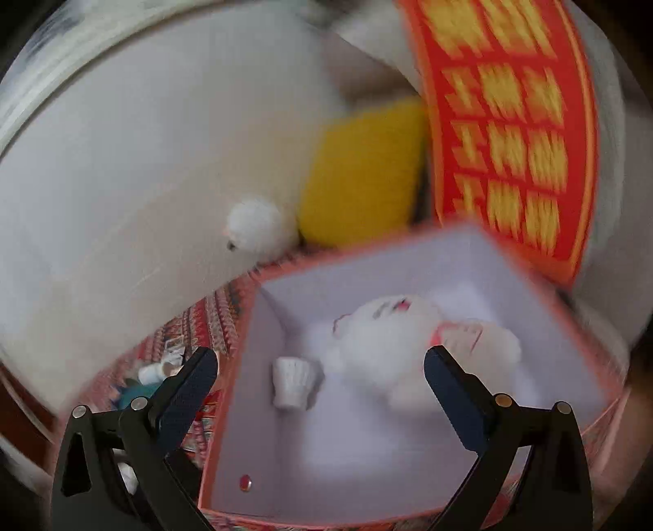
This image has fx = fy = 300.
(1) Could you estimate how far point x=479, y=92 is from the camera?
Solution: ~10 inches
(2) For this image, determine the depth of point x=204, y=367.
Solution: ~3 inches
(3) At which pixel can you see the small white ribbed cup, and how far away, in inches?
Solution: x=292, y=378, 11 inches
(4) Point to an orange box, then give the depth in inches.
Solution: x=229, y=429, 7 inches
